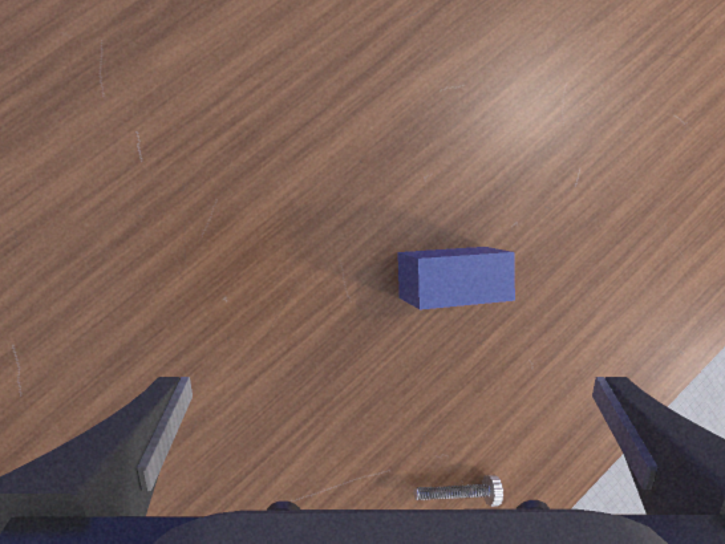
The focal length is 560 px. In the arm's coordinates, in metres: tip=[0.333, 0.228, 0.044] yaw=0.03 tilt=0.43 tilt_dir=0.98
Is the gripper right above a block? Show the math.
Block: pixel (456, 276)
Spot straight below the gripper: (304, 288)
Gap right in the picture: about 0.063 m
Gap up in the picture: about 0.007 m
Picture right, in the arm's axes = (cos(yaw), sin(yaw)) = (cos(0.03), sin(0.03)) = (1.000, 0.030)
Picture up, in the arm's axes = (-sin(yaw), cos(yaw)) = (-0.030, 1.000)
Move = gap right * picture right + gap up * picture up = 0.063 * (1.000, 0.030) + 0.007 * (-0.030, 1.000) = (0.063, 0.009) m
Target = tip + move = (0.333, 0.228) + (0.063, 0.009) = (0.396, 0.237) m
Distance to move = sqrt(0.063^2 + 0.009^2) = 0.064 m
Lined up (within 0.02 m)? 0.064 >= 0.02, so no
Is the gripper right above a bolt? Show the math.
Bolt: pixel (482, 490)
Spot straight below the gripper: (304, 288)
Gap right in the picture: about 0.088 m
Gap up in the picture: about -0.104 m
Picture right, in the arm's axes = (cos(yaw), sin(yaw)) = (cos(0.03), sin(0.03)) = (1.000, 0.030)
Picture up, in the arm's axes = (-sin(yaw), cos(yaw)) = (-0.030, 1.000)
Move = gap right * picture right + gap up * picture up = 0.088 * (1.000, 0.030) + (-0.104) * (-0.030, 1.000) = (0.091, -0.101) m
Target = tip + move = (0.333, 0.228) + (0.091, -0.101) = (0.424, 0.127) m
Distance to move = sqrt(0.091^2 + (-0.101)^2) = 0.136 m
Lined up (within 0.02 m)? 0.136 >= 0.02, so no
